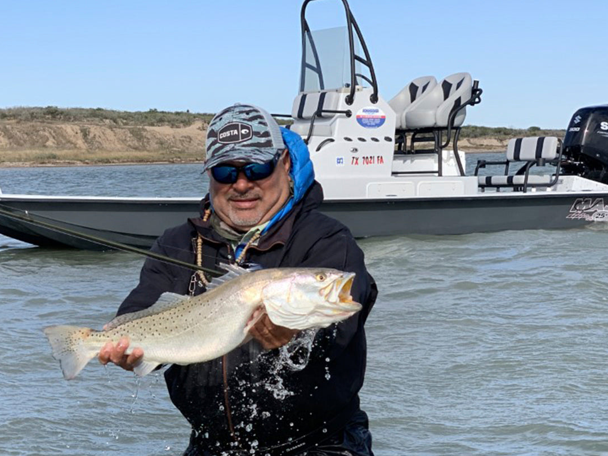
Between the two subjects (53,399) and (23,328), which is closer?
(53,399)

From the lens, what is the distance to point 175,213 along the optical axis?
13.7m

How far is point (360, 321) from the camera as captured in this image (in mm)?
3415

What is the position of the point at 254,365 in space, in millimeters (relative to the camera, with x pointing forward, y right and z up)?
(3433, -173, -477)

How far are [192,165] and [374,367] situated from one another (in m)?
55.8

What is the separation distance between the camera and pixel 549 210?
1556 cm

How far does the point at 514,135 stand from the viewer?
7795cm

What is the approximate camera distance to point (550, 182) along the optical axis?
53.4 ft

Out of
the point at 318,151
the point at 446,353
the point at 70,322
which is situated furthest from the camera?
the point at 318,151

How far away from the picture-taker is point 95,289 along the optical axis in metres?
11.3

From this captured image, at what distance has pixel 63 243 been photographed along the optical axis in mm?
14790

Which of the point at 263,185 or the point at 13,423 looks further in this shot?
the point at 13,423

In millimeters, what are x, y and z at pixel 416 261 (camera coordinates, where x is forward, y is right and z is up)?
(12934, 1473, -437)

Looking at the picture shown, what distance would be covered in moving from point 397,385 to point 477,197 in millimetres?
8149

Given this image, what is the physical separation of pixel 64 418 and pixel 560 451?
309cm

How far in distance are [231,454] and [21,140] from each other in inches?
2818

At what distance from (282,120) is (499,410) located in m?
9.88

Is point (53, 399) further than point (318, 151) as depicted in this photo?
No

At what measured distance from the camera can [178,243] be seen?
3.67 metres

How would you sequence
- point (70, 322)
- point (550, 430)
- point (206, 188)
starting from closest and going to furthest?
1. point (550, 430)
2. point (70, 322)
3. point (206, 188)

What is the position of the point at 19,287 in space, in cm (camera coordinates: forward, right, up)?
(1167, -338, -71)

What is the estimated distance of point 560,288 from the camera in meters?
10.8

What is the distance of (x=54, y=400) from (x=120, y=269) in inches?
241
